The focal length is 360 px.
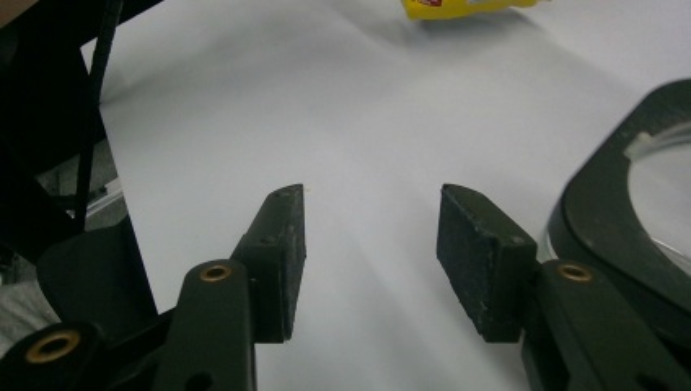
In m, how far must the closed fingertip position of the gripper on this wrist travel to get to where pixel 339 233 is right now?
0.087

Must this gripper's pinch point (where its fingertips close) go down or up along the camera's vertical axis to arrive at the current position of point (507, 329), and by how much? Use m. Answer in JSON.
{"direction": "down", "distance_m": 0.022}

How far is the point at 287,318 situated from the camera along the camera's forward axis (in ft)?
0.250

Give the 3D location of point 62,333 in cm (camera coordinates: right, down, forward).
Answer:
(-4.5, 2.2, 5.6)

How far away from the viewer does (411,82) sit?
248mm

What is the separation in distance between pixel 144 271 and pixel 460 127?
0.217 meters

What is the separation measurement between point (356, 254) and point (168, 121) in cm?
20.2

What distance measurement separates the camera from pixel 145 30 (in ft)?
1.240

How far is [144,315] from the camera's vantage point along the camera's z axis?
8.06 inches

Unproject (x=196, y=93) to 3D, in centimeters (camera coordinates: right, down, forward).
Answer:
(-12.6, -8.6, 30.0)

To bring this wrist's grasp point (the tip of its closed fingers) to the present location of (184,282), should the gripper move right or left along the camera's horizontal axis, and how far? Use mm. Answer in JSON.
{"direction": "left", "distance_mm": 38}

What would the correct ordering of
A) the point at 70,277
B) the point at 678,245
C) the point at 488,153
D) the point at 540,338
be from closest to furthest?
the point at 540,338 → the point at 678,245 → the point at 488,153 → the point at 70,277

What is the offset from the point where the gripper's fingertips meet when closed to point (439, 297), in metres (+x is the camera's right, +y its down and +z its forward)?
(0.036, 0.042, 0.055)

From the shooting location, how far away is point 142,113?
30.3 centimetres

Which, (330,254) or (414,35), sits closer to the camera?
(330,254)

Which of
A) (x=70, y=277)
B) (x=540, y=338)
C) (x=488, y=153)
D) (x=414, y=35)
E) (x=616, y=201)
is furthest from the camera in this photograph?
(x=414, y=35)

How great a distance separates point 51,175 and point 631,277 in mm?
1591

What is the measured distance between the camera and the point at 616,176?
0.301 ft

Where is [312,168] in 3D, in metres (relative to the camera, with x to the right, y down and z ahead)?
(-0.021, -0.017, 0.227)

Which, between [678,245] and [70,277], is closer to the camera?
[678,245]

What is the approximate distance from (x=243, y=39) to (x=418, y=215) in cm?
24.2

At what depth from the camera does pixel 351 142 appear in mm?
231

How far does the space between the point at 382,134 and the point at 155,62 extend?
0.251m

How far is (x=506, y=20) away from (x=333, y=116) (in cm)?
14.8

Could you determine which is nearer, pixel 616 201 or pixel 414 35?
pixel 616 201

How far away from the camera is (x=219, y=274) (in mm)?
70

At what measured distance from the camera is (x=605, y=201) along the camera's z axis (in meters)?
0.089
